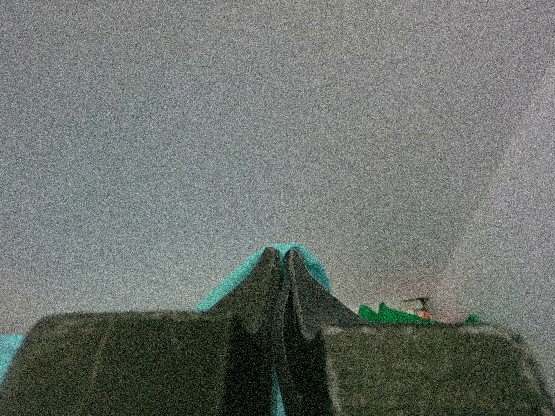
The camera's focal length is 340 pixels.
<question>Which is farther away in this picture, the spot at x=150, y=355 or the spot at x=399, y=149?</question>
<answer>Farther: the spot at x=399, y=149</answer>
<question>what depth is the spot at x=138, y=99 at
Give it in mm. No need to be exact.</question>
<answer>The depth is 424 mm.</answer>
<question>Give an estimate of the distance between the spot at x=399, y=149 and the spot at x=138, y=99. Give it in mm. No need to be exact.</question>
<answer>Best guess: 376 mm.</answer>
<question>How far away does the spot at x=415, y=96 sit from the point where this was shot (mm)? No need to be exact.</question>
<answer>The spot at x=415, y=96 sits about 469 mm away.</answer>
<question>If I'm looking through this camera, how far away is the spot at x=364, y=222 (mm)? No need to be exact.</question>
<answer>The camera is 618 mm from the spot at x=364, y=222.</answer>
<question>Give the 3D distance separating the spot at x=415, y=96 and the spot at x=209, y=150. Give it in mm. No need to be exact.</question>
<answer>roughly 297 mm</answer>
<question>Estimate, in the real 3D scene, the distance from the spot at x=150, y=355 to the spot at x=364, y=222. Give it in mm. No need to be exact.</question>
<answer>That's roughly 608 mm.</answer>
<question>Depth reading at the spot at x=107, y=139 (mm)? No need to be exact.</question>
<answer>The depth is 454 mm.</answer>
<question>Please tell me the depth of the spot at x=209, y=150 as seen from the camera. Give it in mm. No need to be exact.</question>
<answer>484 mm from the camera.</answer>
